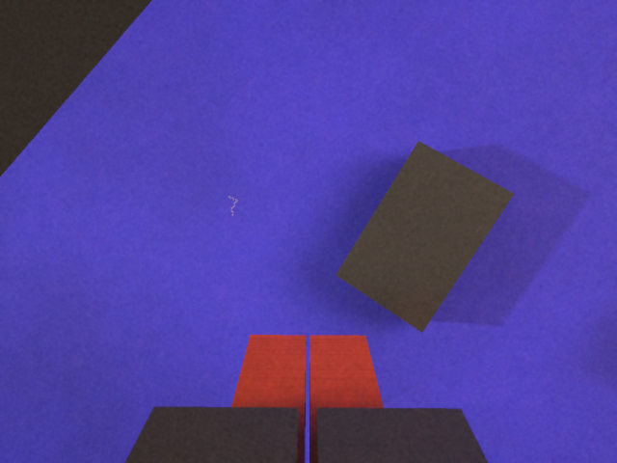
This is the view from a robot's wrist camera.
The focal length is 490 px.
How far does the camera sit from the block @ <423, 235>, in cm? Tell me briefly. 15.6 cm from the camera.
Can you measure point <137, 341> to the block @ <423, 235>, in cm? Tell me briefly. Roughly 13.5 cm.
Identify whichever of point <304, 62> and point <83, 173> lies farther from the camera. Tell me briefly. Farther: point <83, 173>
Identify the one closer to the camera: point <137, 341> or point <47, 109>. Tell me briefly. Should be point <137, 341>.
